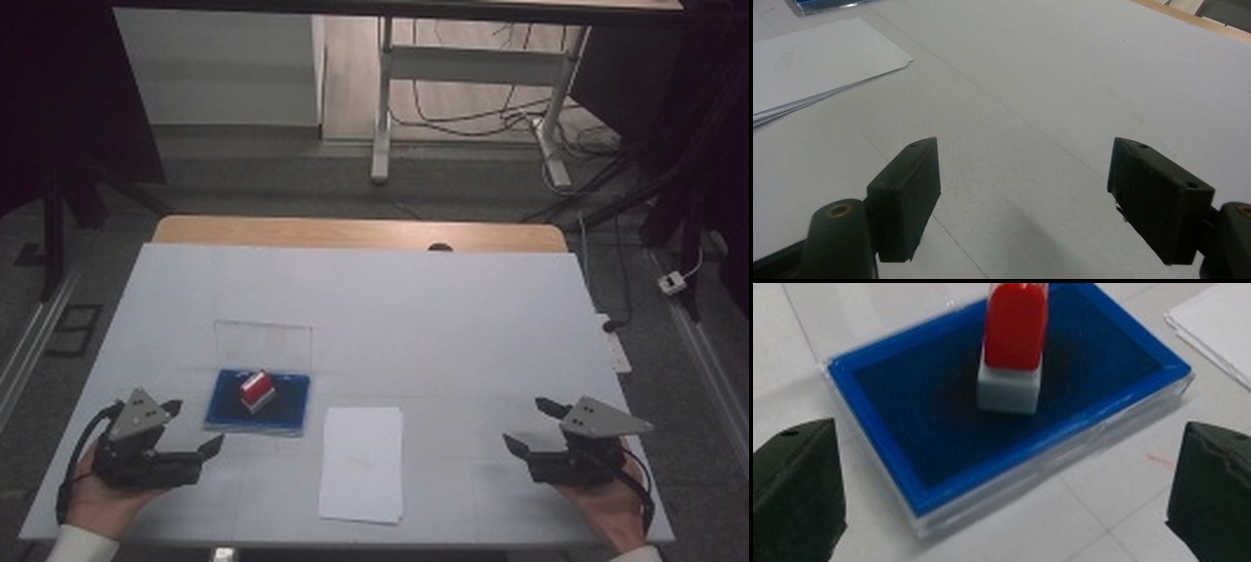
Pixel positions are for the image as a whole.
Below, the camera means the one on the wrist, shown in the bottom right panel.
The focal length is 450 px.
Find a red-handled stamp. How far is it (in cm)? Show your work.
Pixel: (1016, 329)
Opposite edges: (984, 322), (1045, 329)
Size in the image = √((1045 − 984)² + (329 − 322)²) = 61 px
Real size ≈ 2.1 cm
Depth = focal length × real size ÷ size in the image = 450 × 2.1 ÷ 61 = 15.5 cm
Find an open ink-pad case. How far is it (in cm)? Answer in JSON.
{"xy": [954, 463], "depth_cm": 16.7}
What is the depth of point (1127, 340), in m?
0.20
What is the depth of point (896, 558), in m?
0.16
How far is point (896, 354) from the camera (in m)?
0.19
